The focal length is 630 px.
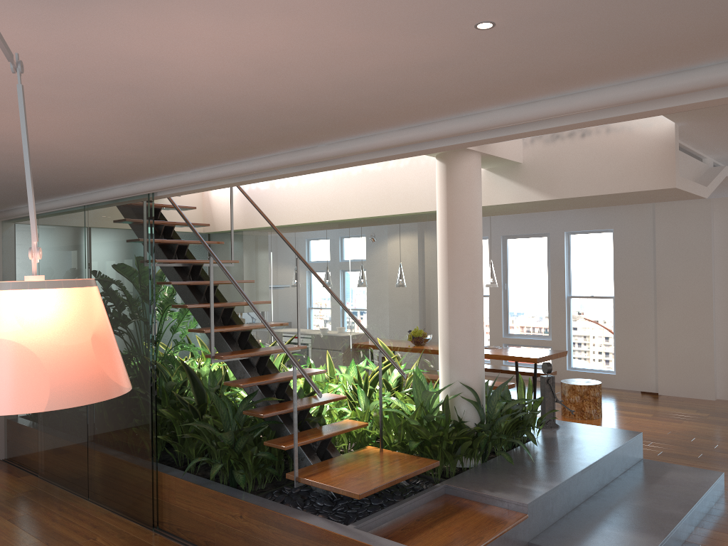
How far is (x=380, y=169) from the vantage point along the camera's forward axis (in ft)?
19.5

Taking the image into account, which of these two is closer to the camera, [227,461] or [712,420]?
[227,461]

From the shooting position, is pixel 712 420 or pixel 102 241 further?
pixel 712 420

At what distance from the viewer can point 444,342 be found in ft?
14.8

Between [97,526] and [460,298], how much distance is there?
9.77ft

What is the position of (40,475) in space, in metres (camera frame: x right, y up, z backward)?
(-2.78, -1.74, -5.43)

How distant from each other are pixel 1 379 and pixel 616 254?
9156 millimetres

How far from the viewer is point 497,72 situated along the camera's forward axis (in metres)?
2.01

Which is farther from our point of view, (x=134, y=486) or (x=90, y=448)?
(x=90, y=448)

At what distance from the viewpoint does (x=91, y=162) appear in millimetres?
3452

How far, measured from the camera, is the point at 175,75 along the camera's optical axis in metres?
1.99

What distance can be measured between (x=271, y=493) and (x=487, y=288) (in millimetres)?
7317

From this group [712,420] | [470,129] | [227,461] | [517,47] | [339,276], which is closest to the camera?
[517,47]

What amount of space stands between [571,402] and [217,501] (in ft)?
15.7

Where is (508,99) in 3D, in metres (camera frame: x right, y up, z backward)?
(0.54, 0.64, -2.34)

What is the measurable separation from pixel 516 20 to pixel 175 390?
14.5 feet

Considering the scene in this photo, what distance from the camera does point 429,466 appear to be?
387 cm

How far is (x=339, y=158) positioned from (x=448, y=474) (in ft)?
7.73

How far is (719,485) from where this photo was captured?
15.5 ft

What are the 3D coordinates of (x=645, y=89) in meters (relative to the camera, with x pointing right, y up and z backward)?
(0.93, 0.60, -2.08)

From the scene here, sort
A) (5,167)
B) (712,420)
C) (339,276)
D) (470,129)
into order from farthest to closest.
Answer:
(712,420), (339,276), (5,167), (470,129)

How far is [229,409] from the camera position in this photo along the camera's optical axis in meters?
4.06

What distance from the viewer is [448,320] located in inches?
176
